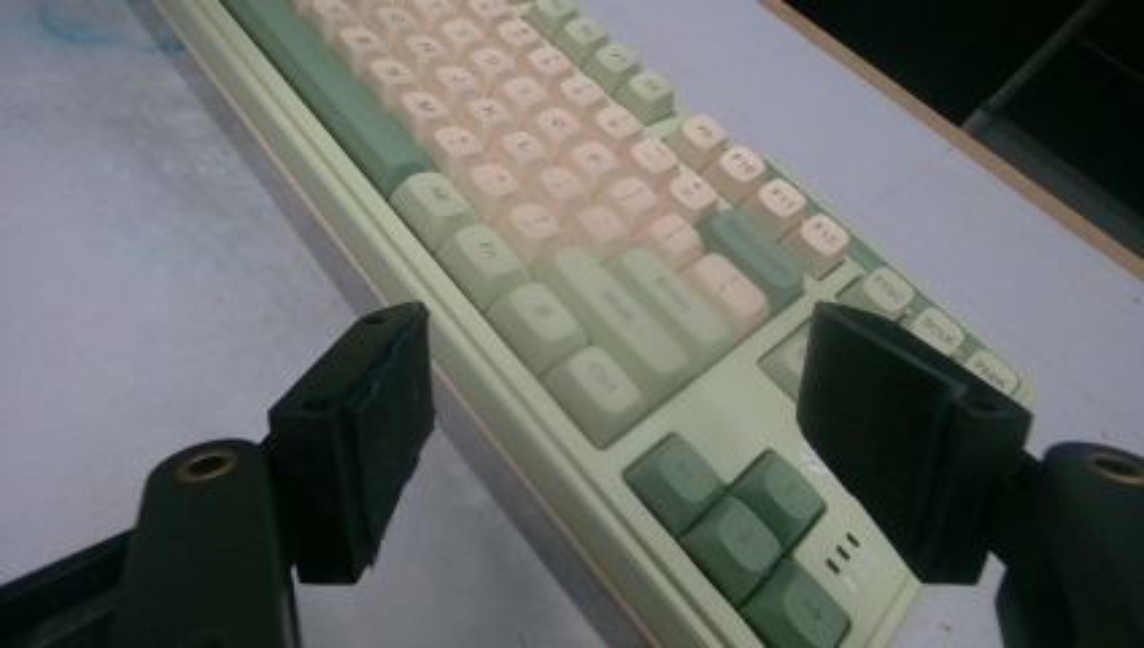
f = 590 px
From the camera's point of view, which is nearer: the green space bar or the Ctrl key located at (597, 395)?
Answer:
Ctrl key
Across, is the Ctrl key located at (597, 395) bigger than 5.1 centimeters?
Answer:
no
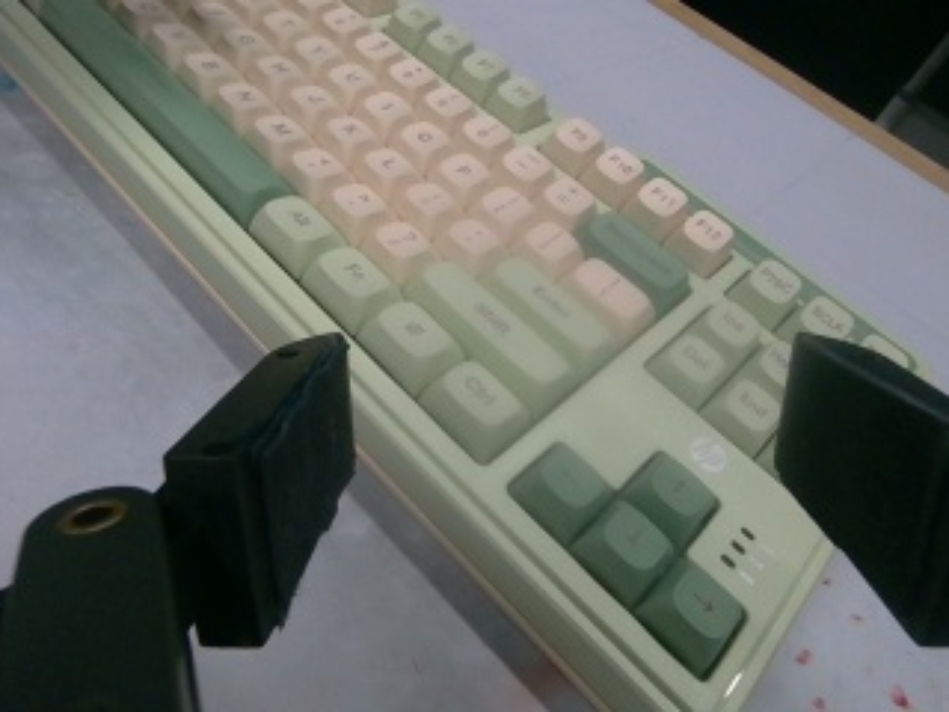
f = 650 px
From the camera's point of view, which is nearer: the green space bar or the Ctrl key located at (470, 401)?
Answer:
Ctrl key
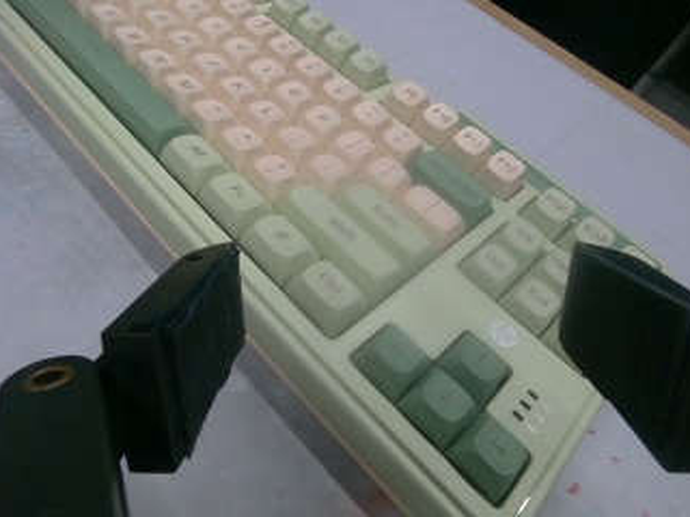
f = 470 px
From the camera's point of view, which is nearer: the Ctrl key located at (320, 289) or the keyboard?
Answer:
Ctrl key
